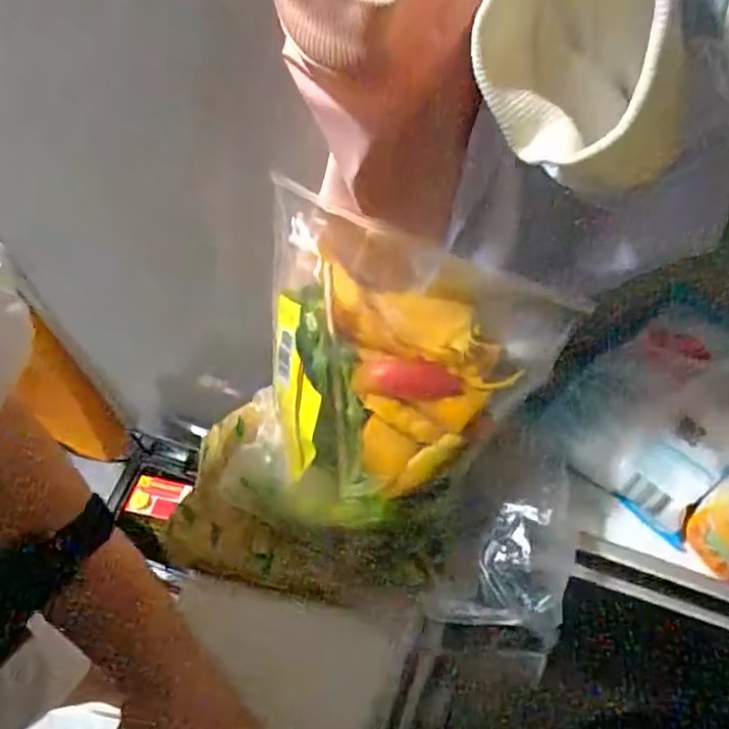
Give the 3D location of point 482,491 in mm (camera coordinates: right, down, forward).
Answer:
(76, 81, 441)

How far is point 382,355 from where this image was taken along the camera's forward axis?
412 millimetres

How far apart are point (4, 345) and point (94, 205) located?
23.7 centimetres

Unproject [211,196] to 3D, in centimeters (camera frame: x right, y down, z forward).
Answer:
(-10.7, -11.8, 48.8)

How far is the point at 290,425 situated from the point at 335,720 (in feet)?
0.69

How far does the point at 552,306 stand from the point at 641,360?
0.08 meters

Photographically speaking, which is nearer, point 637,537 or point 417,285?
point 417,285

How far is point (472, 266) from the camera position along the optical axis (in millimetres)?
387

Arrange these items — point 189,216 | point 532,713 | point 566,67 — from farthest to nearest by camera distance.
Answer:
1. point 189,216
2. point 532,713
3. point 566,67

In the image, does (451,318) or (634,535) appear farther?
(634,535)

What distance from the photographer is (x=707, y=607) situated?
1.571 ft

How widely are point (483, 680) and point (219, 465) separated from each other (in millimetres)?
243

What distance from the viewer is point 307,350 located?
413 mm

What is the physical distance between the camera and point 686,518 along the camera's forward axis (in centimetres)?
48.6

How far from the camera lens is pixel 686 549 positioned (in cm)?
48.9

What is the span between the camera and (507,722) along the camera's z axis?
0.47m

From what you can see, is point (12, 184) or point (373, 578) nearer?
point (373, 578)

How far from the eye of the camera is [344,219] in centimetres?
39.8

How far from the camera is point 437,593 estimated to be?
0.46 m

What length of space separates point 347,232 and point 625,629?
33.4cm

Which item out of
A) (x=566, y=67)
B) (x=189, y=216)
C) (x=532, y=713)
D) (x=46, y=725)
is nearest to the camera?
(x=566, y=67)

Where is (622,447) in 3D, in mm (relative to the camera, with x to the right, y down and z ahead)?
(184, 59, 484)

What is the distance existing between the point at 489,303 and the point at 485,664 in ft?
0.79
